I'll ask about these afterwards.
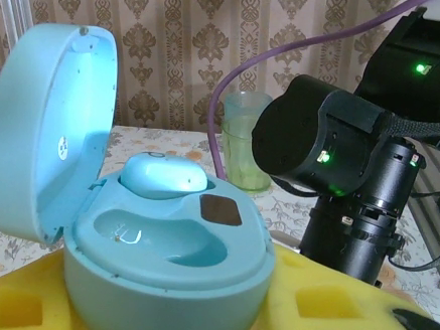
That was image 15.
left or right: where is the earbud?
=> left
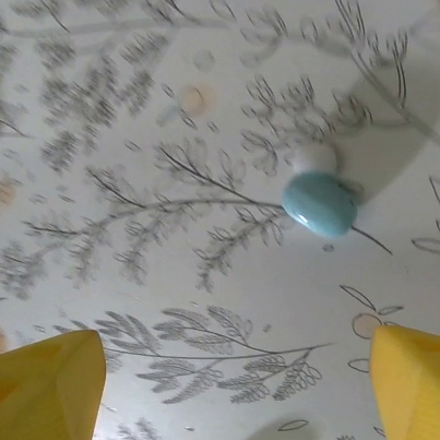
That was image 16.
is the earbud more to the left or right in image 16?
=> right
